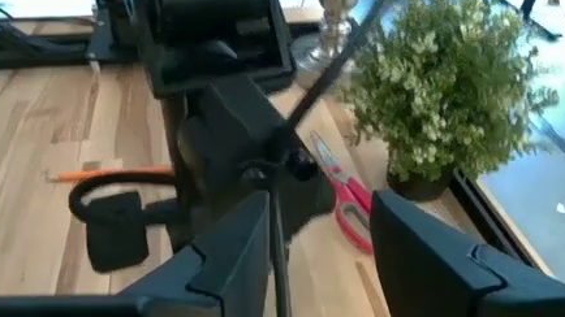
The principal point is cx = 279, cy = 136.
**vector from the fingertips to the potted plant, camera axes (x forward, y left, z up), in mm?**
(229, -117, 51)

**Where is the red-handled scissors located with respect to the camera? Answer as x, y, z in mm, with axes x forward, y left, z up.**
(458, -72, -64)

